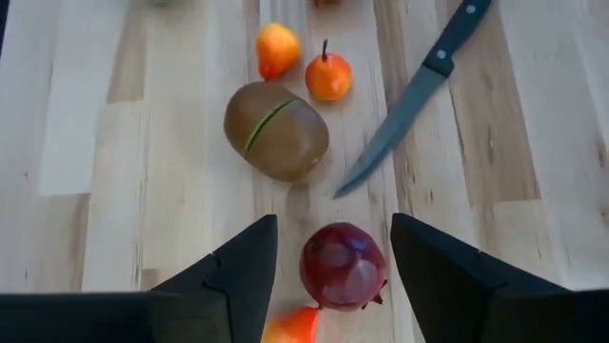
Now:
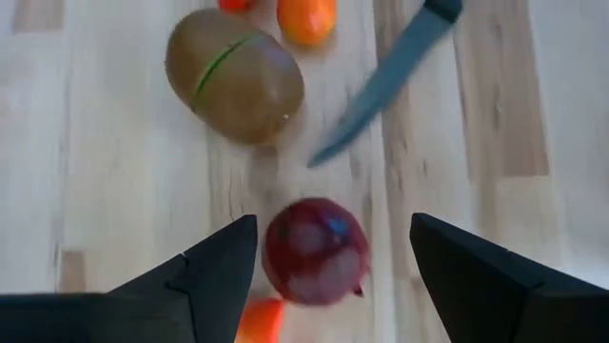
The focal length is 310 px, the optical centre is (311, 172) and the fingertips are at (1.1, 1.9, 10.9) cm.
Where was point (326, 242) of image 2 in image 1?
[350, 258]
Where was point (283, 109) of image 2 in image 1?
[313, 154]
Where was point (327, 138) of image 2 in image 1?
[349, 174]
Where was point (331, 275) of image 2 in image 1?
[355, 286]
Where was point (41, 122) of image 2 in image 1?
[126, 168]
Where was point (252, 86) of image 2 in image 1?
[290, 139]
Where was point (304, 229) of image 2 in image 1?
[332, 248]
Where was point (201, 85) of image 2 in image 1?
[251, 141]
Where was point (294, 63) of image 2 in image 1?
[321, 119]
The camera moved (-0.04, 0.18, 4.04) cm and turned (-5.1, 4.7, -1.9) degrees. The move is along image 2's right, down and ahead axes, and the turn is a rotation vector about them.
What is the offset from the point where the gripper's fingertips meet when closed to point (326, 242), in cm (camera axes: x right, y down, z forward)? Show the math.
In image 1: (350, 258)
Lens distortion: small
Corrected for the turn = (350, 258) rotated by (5.1, -4.7, 1.9) degrees = (321, 229)
Parallax in y = 229 − 242 = -13 px
Pixels from centre = 229 − 172 = 57 px
Depth = (focal length × move down − pixels from centre × move ahead) / parallax = (310 × 0.18 − 57 × 4.04) / (-13) = (55.8 − 230.28) / (-13) = -174.48 / (-13) = 13.4 cm
Right of the camera = (x − centre x) × depth / focal length = (326 − 311) × 13.4 / 310 = 0.6 cm
Down from the camera = (y − centre y) × depth / focal length = (242 − 172) × 13.4 / 310 = 3.0 cm
From the fingertips = (right, down, depth) − fingertips = (0.6, 3.0, 13.4) − (1.1, 1.9, 10.9) = (-0.5, 1.1, 2.5) cm
Is that point where the fingertips would close? no
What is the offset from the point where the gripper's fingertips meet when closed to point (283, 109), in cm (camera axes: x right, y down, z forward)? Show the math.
In image 1: (313, 154)
Lens distortion: small
Corrected for the turn = (313, 154) rotated by (5.1, -4.7, 1.9) degrees = (288, 126)
Parallax in y = 126 − 109 = 17 px
Pixels from centre = 126 − 172 = -46 px
Depth = (focal length × move down − pixels from centre × move ahead) / parallax = (310 × 0.18 − (-46) × 4.04) / 17 = (55.8 − (-185.84)) / 17 = 241.64 / 17 = 14.2 cm
Right of the camera = (x − centre x) × depth / focal length = (283 − 311) × 14.2 / 310 = -1.3 cm
Down from the camera = (y − centre y) × depth / focal length = (109 − 172) × 14.2 / 310 = -2.9 cm
From the fingertips = (right, down, depth) − fingertips = (-1.3, -2.9, 14.2) − (1.1, 1.9, 10.9) = (-2.4, -4.8, 3.3) cm
Is that point where the fingertips would close? no
